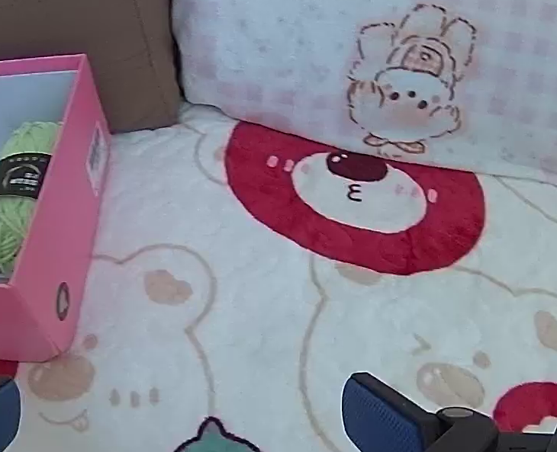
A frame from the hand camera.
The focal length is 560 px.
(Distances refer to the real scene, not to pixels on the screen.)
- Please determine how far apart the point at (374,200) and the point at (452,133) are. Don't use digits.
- nine centimetres
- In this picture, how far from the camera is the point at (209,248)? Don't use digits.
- forty-two centimetres
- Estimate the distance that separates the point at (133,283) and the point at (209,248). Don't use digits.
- six centimetres
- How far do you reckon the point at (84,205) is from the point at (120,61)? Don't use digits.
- thirteen centimetres
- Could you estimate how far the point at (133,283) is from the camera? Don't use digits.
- forty centimetres
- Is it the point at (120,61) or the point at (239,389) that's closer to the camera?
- the point at (239,389)
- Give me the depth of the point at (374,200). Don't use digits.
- forty-six centimetres
